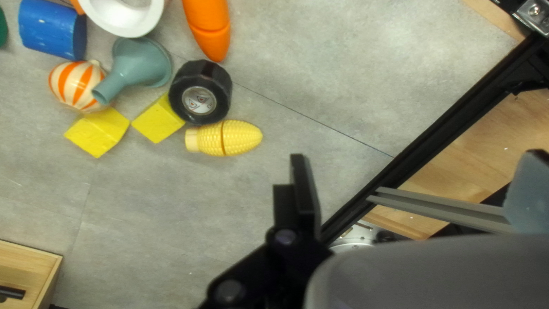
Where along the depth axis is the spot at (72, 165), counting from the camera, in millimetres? It's 452 mm away.
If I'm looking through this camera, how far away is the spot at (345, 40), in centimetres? Maybe 32.7 cm.
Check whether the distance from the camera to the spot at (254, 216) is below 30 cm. No.
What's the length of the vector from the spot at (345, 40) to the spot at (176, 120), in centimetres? roughly 17.5 cm
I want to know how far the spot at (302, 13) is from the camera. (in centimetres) Somewhere near 31.3 cm.
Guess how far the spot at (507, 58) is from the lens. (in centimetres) 32.8 cm from the camera.
